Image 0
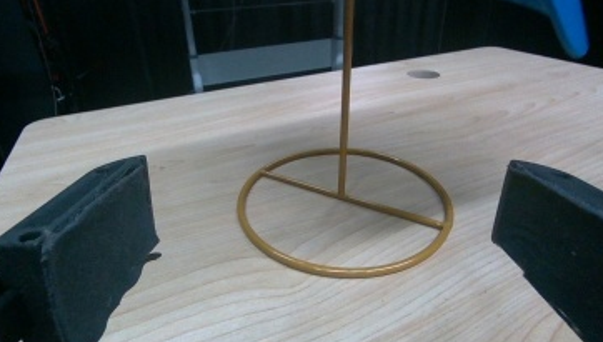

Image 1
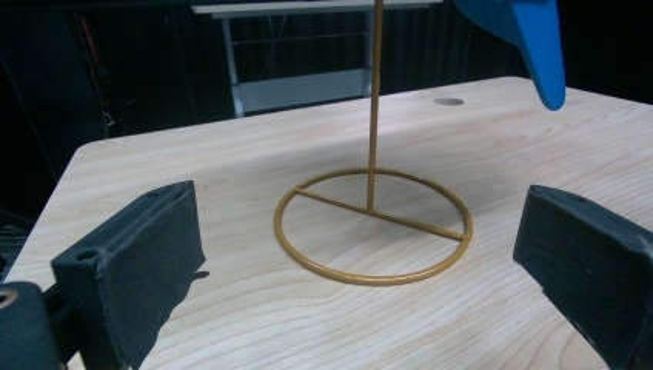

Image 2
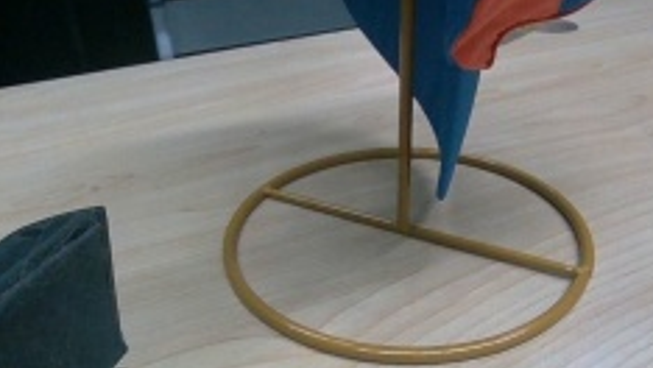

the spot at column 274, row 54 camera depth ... 0.514 m
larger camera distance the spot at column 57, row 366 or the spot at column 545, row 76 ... the spot at column 545, row 76
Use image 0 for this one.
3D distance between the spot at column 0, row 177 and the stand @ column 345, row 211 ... 0.317 m
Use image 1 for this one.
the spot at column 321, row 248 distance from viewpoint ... 0.246 m
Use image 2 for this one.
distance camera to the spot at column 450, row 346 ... 0.204 m
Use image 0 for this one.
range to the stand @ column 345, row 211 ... 0.271 m
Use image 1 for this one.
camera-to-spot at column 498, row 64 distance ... 1.447 m
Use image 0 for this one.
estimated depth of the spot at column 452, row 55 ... 0.659 m
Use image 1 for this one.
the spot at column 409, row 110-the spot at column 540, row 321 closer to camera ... the spot at column 540, row 321
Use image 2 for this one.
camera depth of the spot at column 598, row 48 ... 0.488 m
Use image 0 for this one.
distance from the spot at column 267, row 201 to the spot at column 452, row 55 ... 0.534 m
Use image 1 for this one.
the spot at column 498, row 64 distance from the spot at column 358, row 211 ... 1.472 m
